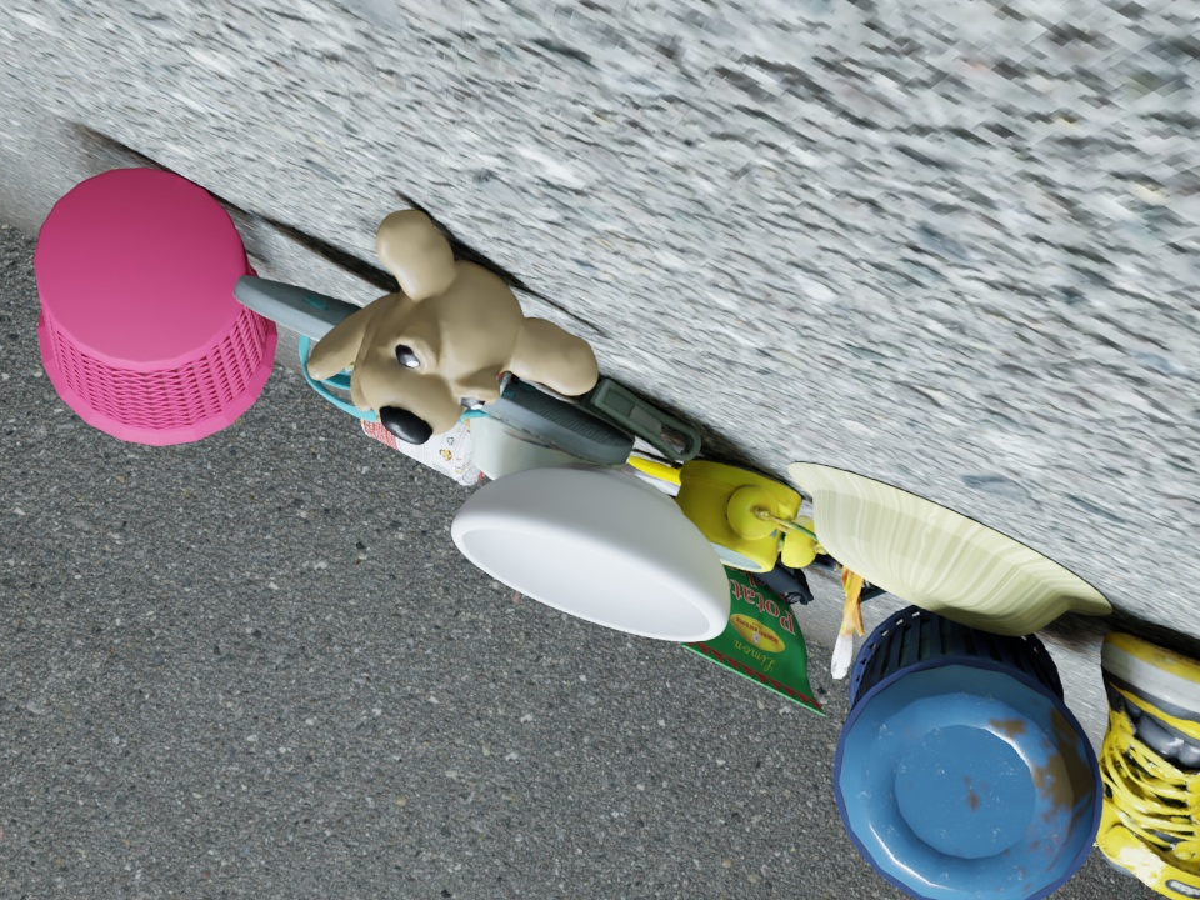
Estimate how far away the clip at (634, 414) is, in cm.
68.3
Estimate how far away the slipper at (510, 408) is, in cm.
72.3
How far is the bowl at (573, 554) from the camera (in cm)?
70.8
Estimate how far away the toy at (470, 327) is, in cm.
55.6
